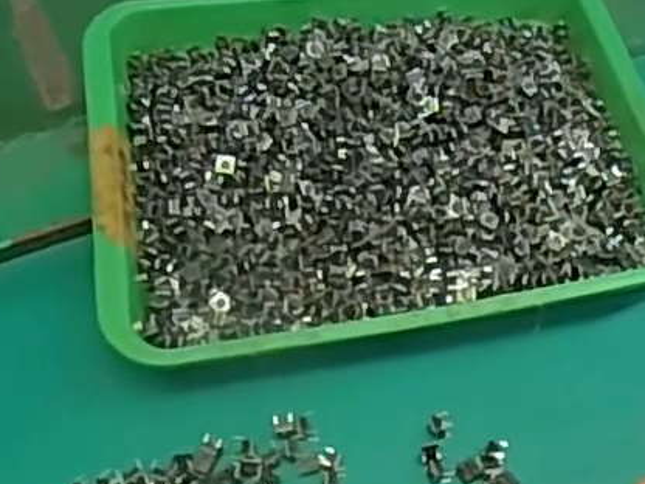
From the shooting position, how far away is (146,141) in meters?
0.369

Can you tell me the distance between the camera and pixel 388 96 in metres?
0.372

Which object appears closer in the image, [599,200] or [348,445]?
[348,445]

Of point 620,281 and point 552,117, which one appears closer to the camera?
point 620,281

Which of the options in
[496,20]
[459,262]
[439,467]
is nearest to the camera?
[439,467]

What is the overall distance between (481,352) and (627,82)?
135 millimetres

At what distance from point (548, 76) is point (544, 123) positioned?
0.026 metres

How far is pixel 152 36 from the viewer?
0.404 metres

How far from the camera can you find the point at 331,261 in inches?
13.03

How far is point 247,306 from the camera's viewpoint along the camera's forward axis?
1.073 ft

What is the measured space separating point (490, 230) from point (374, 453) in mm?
91

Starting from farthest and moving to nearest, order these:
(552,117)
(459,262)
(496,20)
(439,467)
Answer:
(496,20) → (552,117) → (459,262) → (439,467)

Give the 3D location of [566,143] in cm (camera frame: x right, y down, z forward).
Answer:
(9.4, -3.8, 36.2)

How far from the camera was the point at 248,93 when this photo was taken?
1.216 feet

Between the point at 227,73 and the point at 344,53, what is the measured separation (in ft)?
0.156

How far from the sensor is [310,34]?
15.53 inches

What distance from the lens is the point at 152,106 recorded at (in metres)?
0.379

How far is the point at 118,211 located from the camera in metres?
0.340

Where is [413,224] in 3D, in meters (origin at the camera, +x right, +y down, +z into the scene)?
(0.032, -0.006, 0.338)

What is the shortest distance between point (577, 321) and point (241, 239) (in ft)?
0.399

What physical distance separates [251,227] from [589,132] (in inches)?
5.45

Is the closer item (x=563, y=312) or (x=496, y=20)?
(x=563, y=312)

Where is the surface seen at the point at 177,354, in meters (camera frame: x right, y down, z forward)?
(-0.046, 0.036, 0.311)
